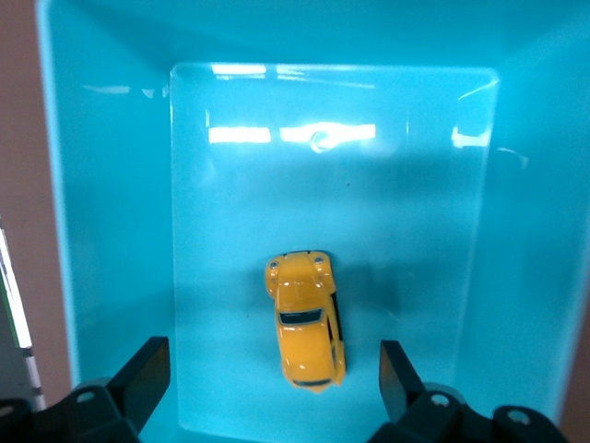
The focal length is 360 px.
the bin walls at x=111, y=185 to the bin floor at x=415, y=232 dist:
7.8in
distant one of the bin floor at x=415, y=232, the bin walls at x=111, y=185:
The bin floor
foreground pick, the car at x=305, y=320 vs the point at x=522, y=325:
The point at x=522, y=325
the point at x=298, y=420 depth:
11.6in
the point at x=311, y=33 range from camera:
7.3in
nearer the camera, the point at x=533, y=18 or the point at x=179, y=360:
The point at x=533, y=18
the point at x=201, y=30 observed depth:
7.6in
